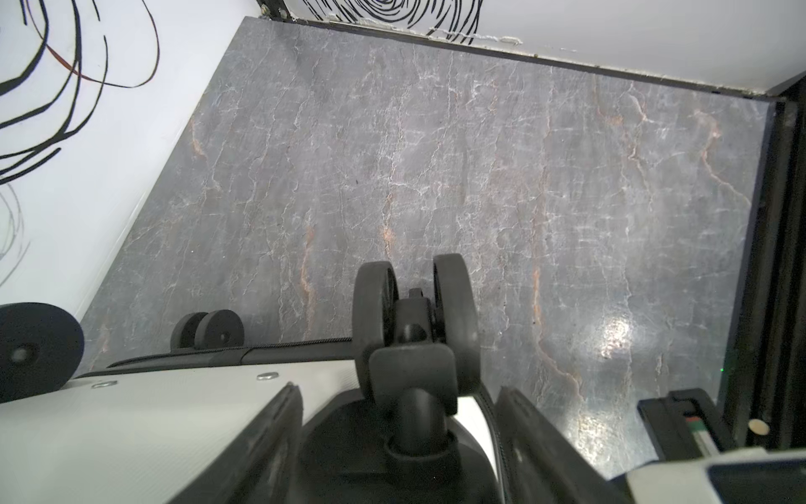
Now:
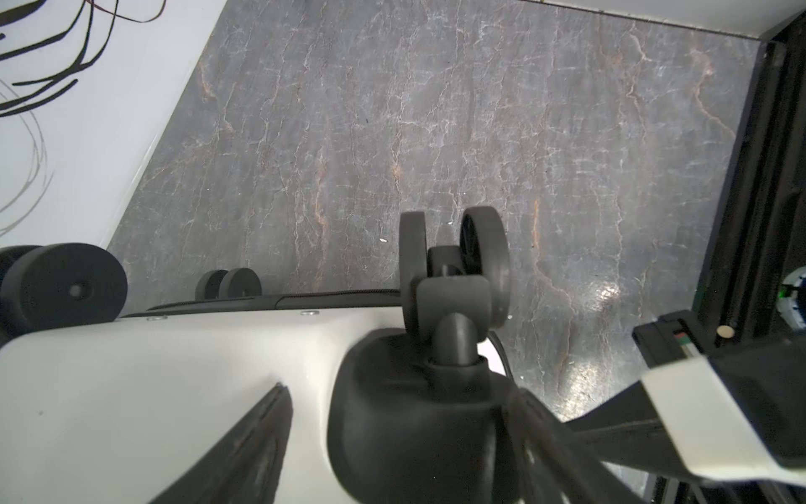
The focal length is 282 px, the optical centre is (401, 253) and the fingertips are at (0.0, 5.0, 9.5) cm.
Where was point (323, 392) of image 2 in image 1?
out of view
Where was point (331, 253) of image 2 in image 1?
[316, 324]
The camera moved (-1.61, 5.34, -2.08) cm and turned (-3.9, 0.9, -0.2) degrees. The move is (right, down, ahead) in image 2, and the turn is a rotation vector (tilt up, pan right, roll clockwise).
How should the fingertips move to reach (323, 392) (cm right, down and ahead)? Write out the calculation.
Match in image 1: out of view, so can't triangulate
Estimated depth ≈ 10.2 cm
Right of the camera ≈ -2.8 cm
Down from the camera ≈ 4.7 cm
From the fingertips = (right, down, depth) − fingertips = (-2.8, 4.7, 10.2) − (0.0, 5.0, 9.5) = (-2.8, -0.3, 0.7) cm
If I closed now, would that point be between the fingertips? maybe
